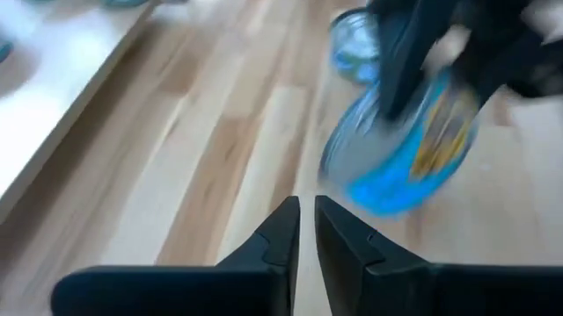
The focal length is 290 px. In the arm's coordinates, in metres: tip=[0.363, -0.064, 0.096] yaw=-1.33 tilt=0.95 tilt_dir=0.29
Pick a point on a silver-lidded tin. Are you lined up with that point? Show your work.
Silver-lidded tin: at (354, 43)
Spot straight below the gripper: (309, 274)
Error right in the image ~ 0.054 m
Error up in the image ~ 0.205 m
Image right, in the arm's axes = (cos(yaw), sin(yaw)) = (cos(-1.33), sin(-1.33)) = (0.238, -0.971)
Image up, in the arm's axes = (-sin(yaw), cos(yaw)) = (0.971, 0.238)
Move = error right * image right + error up * image up = 0.054 * (0.238, -0.971) + 0.205 * (0.971, 0.238) = (0.212, -0.004) m
Target = tip + move = (0.363, -0.064) + (0.212, -0.004) = (0.575, -0.068) m
Length of the move = sqrt(0.212**2 + (-0.004)**2) = 0.212 m
Lined up (within 0.02 m)? 0.212 >= 0.02, so no
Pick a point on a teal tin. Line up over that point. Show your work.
Teal tin: at (372, 149)
Spot straight below the gripper: (309, 274)
Error right in the image ~ 0.034 m
Error up in the image ~ 0.041 m
Image right, in the arm's axes = (cos(yaw), sin(yaw)) = (cos(-1.33), sin(-1.33)) = (0.238, -0.971)
Image up, in the arm's axes = (-sin(yaw), cos(yaw)) = (0.971, 0.238)
Move = error right * image right + error up * image up = 0.034 * (0.238, -0.971) + 0.041 * (0.971, 0.238) = (0.048, -0.023) m
Target = tip + move = (0.363, -0.064) + (0.048, -0.023) = (0.411, -0.087) m
Length of the move = sqrt(0.048**2 + (-0.023)**2) = 0.053 m
Lined up already (within 0.02 m)? 0.053 >= 0.02, so no
